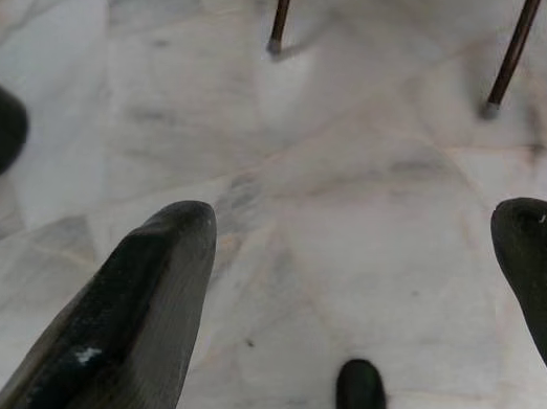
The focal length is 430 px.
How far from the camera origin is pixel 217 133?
833 mm

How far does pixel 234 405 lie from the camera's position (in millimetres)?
683

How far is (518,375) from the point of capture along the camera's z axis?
0.607 metres

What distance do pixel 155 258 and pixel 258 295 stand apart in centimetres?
66.5

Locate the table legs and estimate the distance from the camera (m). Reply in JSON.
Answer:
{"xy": [283, 0], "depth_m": 0.787}

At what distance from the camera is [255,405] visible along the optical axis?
676 millimetres

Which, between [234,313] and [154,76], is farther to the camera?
[154,76]

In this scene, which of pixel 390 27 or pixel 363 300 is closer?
pixel 363 300

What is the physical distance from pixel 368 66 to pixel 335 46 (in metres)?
0.078

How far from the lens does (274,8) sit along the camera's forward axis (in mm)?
870

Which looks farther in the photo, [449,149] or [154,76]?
[154,76]

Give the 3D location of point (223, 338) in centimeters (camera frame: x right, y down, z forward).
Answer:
(-8.2, 22.1, 71.3)

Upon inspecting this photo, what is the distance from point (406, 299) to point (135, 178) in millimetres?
552

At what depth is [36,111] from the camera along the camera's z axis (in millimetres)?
943

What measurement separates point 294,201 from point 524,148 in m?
0.404

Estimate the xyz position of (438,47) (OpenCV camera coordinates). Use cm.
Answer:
(32.1, -30.7, 80.4)

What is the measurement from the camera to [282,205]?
756mm

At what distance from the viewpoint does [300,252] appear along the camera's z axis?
72.2cm
